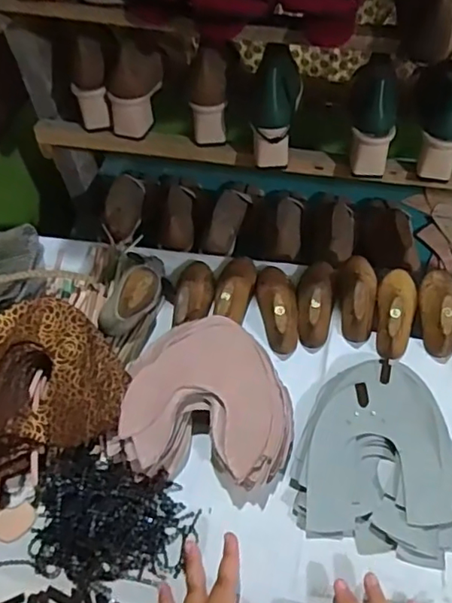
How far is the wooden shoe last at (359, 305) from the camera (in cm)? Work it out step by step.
Opposite edges: (357, 255), (357, 344)
Real size ≈ 12.1 cm
Size in pixels = 344 − 255 = 89 px
Focal length ≈ 560 px
Distance = focal length × real size ÷ size in pixels = 560 × 12.1 ÷ 89 = 76.1 cm
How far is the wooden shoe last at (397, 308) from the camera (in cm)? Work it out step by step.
Opposite edges: (397, 269), (397, 359)
Real size ≈ 11.9 cm
Size in pixels = 359 − 269 = 90 px
Distance = focal length × real size ÷ size in pixels = 560 × 11.9 ÷ 90 = 74.0 cm
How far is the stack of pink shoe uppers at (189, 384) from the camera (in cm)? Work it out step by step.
Opposite edges: (106, 441), (292, 441)
Real size ≈ 21.7 cm
Size in pixels = 292 − 106 = 186 px
Distance = focal length × real size ÷ size in pixels = 560 × 21.7 ÷ 186 = 65.3 cm
